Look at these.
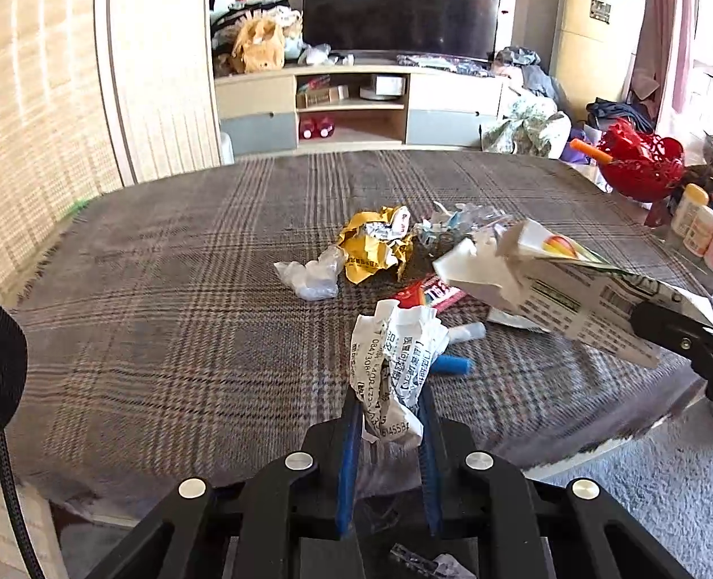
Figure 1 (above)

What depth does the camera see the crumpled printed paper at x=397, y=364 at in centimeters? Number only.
10.4
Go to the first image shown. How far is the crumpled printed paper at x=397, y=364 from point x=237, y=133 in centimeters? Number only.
162.0
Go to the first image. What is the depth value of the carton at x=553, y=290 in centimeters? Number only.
14.9
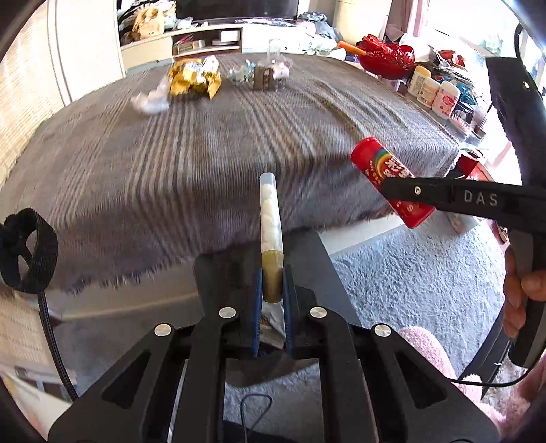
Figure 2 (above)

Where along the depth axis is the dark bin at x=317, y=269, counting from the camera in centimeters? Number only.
29.0
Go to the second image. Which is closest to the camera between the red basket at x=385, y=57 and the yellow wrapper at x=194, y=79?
yellow wrapper
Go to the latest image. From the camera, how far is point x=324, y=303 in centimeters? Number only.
26.2
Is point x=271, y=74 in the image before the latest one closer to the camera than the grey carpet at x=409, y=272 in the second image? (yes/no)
no
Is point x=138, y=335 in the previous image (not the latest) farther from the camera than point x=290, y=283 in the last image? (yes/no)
yes
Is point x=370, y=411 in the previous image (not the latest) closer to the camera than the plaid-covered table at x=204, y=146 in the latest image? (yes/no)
yes
